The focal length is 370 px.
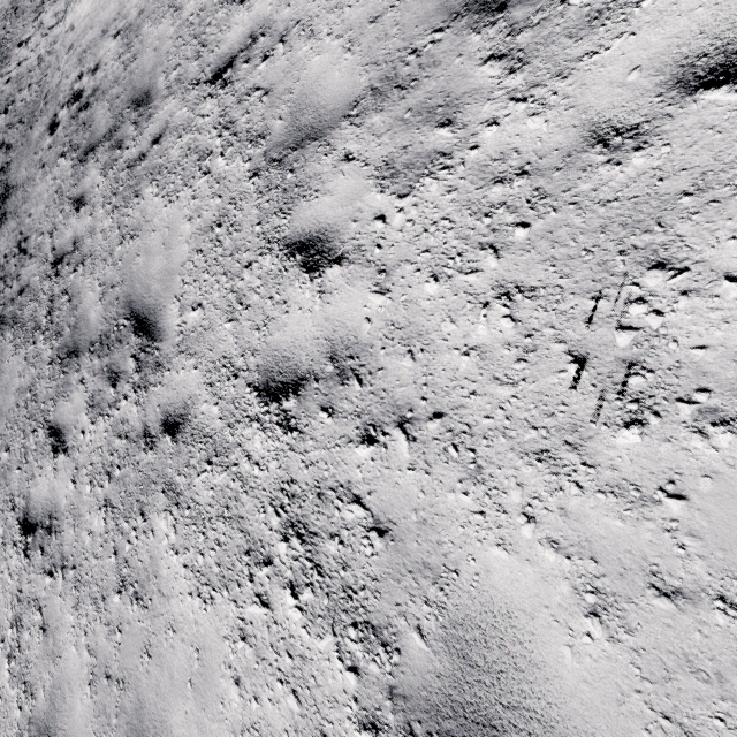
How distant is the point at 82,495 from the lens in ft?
12.9

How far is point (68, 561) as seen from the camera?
378 cm

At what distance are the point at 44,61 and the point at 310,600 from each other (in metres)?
20.4

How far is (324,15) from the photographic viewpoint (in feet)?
11.1

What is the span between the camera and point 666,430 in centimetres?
148

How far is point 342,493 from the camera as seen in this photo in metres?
2.25

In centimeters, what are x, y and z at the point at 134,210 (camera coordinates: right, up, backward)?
(-312, 211, -491)

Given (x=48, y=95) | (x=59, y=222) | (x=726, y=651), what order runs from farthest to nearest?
(x=48, y=95) > (x=59, y=222) > (x=726, y=651)

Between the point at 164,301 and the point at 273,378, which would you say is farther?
the point at 164,301

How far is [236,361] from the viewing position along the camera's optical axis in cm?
304

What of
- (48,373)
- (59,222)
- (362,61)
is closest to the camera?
(362,61)

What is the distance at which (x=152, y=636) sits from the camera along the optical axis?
2939 mm

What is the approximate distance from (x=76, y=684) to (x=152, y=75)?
7.73 m

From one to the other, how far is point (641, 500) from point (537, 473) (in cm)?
39

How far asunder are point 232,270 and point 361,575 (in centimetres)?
269

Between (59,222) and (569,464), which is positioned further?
(59,222)

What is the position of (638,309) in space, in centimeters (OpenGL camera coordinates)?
(118, 26, -161)

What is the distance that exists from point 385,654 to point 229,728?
1.34 metres

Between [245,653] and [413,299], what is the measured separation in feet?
8.29

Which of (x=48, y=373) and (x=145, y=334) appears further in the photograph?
(x=48, y=373)

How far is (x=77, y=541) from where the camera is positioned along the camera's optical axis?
378 cm

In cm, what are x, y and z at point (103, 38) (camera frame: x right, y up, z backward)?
(-587, 730, -815)

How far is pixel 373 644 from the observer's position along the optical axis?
1963mm
